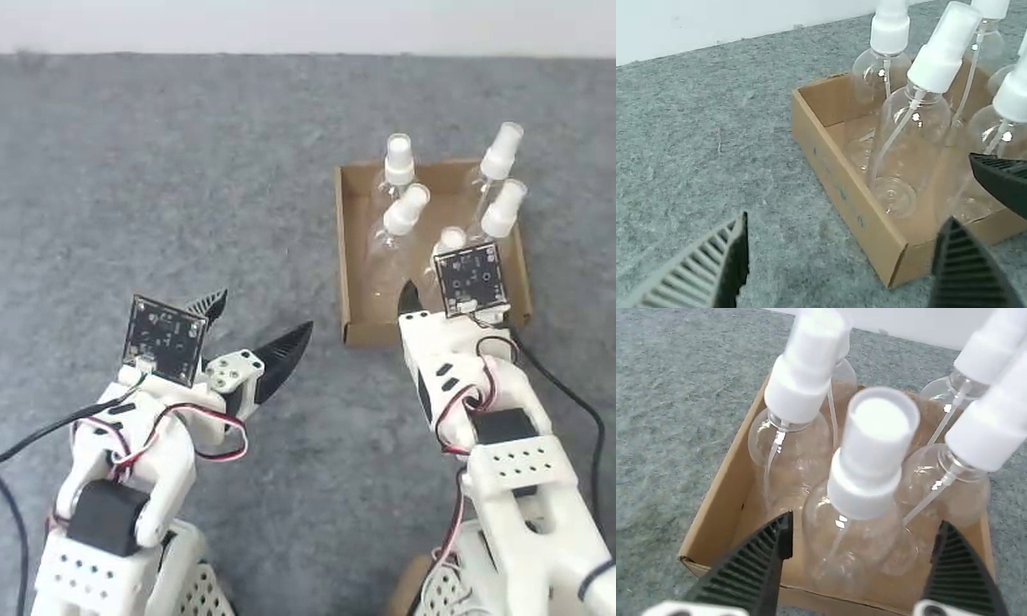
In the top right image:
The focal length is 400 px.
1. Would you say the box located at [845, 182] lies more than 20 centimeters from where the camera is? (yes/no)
Yes.
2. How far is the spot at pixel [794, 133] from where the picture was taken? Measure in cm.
About 35.3 centimeters.
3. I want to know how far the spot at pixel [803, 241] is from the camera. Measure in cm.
About 29.5 centimeters.
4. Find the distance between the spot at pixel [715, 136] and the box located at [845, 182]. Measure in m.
About 0.154 meters.
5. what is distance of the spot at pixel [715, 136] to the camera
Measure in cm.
About 36.6 centimeters.
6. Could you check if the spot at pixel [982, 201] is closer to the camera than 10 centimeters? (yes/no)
No.
